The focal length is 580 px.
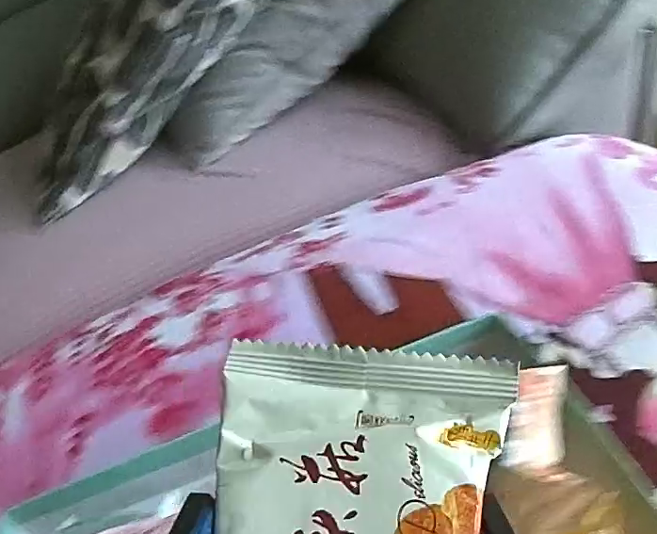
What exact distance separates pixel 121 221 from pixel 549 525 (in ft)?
1.44

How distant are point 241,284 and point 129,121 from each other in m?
0.22

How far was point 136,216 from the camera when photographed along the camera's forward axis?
501mm

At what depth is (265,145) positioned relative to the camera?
54.0cm

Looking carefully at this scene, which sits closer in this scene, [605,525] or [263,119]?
[605,525]

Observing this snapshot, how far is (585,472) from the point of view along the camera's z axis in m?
0.23

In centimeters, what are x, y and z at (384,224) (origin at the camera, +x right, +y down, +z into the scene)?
(4.0, -3.1, 41.9)

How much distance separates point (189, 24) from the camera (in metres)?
0.46

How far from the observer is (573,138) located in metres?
0.48

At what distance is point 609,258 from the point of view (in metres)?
0.35

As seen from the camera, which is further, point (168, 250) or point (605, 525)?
point (168, 250)

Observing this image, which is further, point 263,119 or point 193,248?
point 263,119

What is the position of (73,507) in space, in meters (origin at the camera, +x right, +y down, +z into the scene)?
(-0.136, 0.123, 0.266)

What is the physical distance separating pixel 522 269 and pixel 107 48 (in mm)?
406

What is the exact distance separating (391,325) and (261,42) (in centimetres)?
32.4

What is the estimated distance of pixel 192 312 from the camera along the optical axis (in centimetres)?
38.9

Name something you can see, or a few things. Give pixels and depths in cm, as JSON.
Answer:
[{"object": "tray", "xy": [12, 527], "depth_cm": 25.7}]

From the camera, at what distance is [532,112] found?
48.4 centimetres
